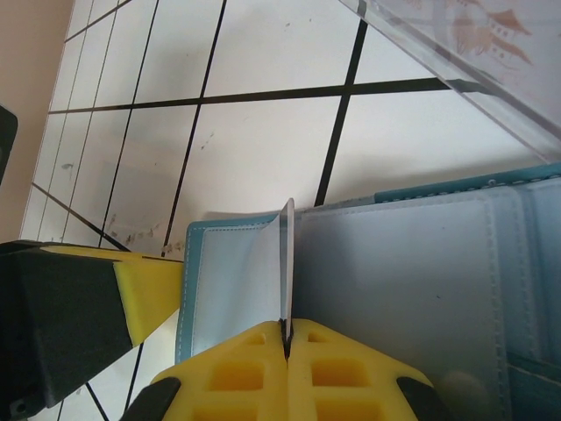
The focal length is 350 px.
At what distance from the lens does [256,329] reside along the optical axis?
8.4cm

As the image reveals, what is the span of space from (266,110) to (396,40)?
0.061m

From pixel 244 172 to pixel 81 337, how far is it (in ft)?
0.302

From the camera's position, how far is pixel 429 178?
0.098m

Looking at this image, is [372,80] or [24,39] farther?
[24,39]

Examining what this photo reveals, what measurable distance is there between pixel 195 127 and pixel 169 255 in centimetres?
7.2

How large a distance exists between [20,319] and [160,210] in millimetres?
94

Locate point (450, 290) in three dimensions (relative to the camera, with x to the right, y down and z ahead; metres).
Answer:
(0.043, 0.019, 0.087)

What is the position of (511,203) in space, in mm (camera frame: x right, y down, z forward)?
(55, -3, 81)

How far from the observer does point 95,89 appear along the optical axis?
1.104ft

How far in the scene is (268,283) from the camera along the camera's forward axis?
0.421ft

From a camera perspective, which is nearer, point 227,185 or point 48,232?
point 227,185

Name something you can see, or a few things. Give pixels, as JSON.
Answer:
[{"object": "thin pale credit card", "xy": [286, 259]}]

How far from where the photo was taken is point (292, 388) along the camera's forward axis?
0.199 feet

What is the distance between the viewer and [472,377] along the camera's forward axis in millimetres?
82

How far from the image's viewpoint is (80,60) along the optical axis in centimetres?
39.9

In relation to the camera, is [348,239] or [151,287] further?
[151,287]

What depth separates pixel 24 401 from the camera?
125 mm
